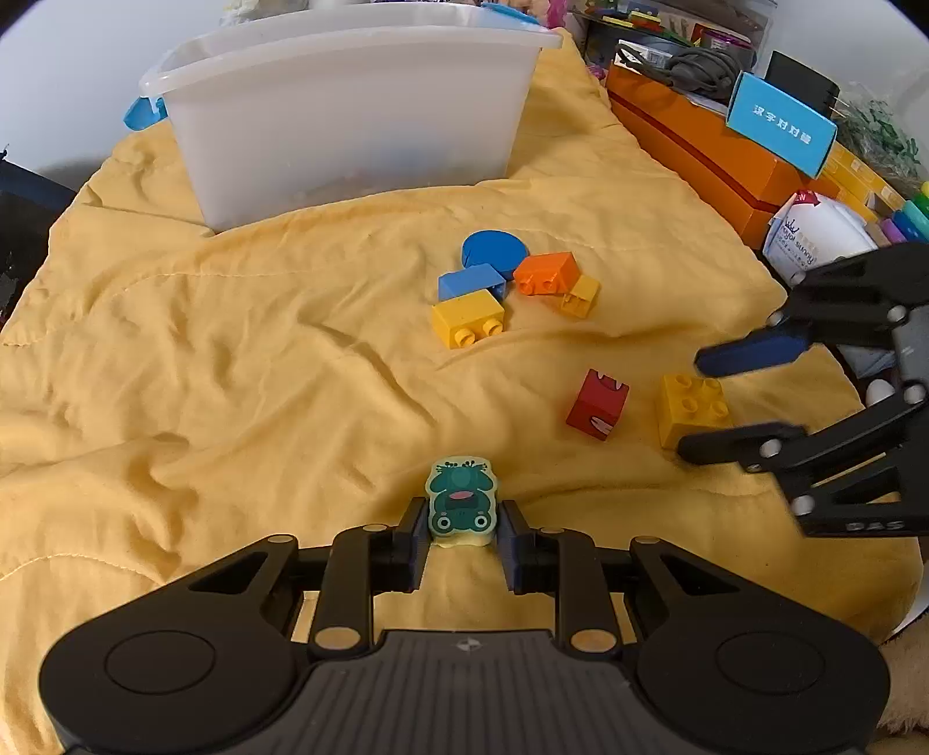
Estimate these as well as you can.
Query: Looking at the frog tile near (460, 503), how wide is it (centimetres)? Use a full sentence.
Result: The frog tile near (460, 503) has a width of 2.3 cm.
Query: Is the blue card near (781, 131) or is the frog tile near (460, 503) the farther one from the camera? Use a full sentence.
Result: For the blue card near (781, 131) versus the frog tile near (460, 503), the deeper object is the blue card.
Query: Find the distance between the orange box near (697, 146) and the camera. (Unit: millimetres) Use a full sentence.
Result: The orange box near (697, 146) sits 320 mm from the camera.
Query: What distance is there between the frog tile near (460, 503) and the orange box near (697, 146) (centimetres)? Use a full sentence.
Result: The real-world distance between the frog tile near (460, 503) and the orange box near (697, 146) is approximately 41.2 cm.
